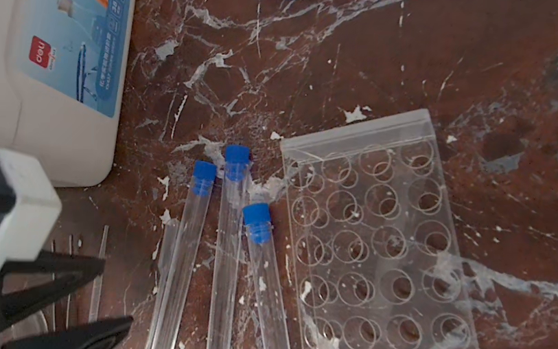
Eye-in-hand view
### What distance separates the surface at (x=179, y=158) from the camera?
32.9 centimeters.

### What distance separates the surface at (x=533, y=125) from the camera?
25.7 centimeters.

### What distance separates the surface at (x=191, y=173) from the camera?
32.3 centimeters.

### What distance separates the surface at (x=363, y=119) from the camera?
28.7 centimeters.

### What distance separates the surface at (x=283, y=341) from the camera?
28.0 centimeters.

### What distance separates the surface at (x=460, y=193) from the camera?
26.3 centimeters.

